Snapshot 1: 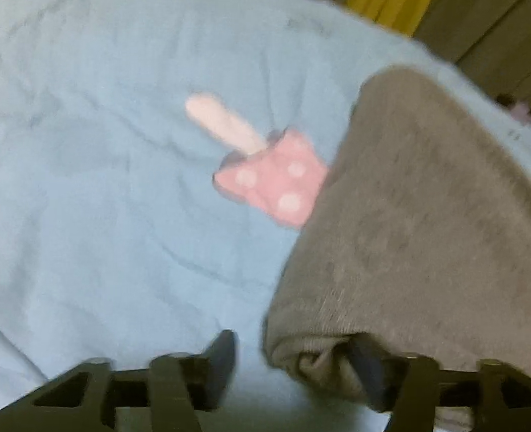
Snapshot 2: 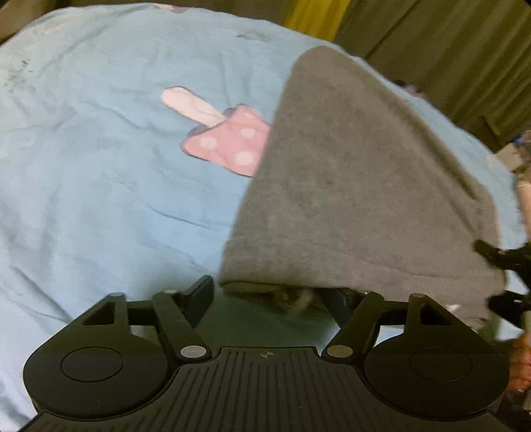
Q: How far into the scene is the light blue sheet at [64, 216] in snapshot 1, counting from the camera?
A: ~207 mm.
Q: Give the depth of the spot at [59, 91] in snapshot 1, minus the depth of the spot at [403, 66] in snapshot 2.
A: -655 mm.
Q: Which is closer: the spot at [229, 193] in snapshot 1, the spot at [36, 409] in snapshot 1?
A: The spot at [36, 409] in snapshot 1.
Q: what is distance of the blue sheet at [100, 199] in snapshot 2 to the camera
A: ~160 mm.
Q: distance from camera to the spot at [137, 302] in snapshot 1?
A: ~193 mm.
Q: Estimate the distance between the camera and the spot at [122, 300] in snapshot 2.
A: ~83 mm.
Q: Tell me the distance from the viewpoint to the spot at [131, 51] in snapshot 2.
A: ~249 mm.
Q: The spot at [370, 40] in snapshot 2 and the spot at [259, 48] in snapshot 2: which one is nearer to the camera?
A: The spot at [259, 48] in snapshot 2.
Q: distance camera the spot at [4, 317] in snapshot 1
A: ~159 mm.
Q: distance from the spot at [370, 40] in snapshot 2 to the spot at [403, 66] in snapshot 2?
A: ~225 mm.
